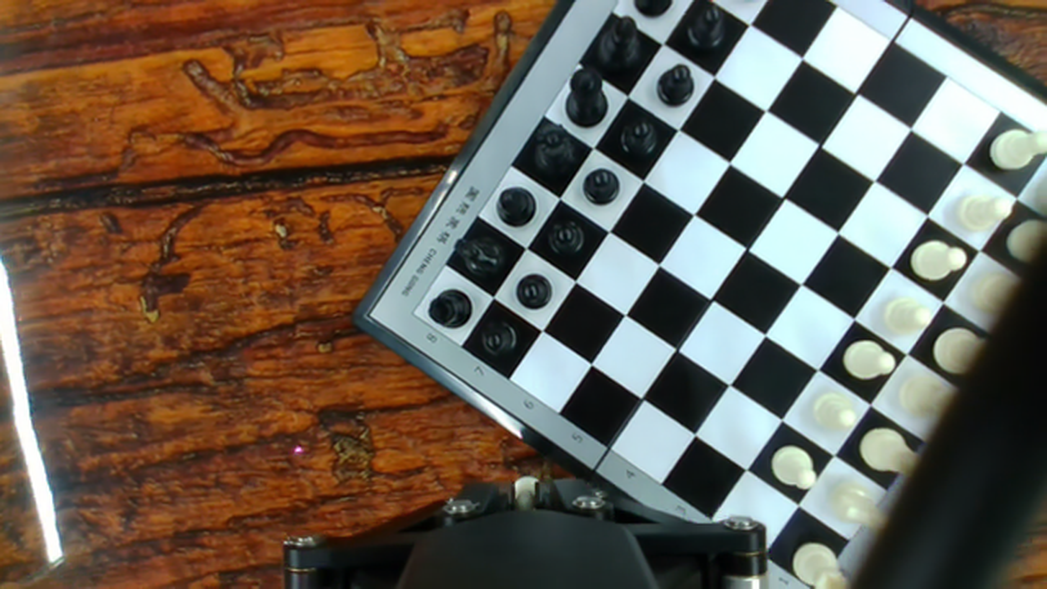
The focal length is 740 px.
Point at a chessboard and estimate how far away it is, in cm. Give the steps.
Position in the image: (699, 277)
Endpoints: (501, 91), (964, 369)
Apparent span = sqrt((964 - 501)**2 + (369 - 91)**2) = 540 px
Real span ~ 19.7 cm
Distance from the camera = focal length * real span / apparent span = 740 * 19.7 / 540 = 27.0 cm
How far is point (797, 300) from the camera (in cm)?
27.2
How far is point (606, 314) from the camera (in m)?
0.278
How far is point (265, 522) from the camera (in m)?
0.306
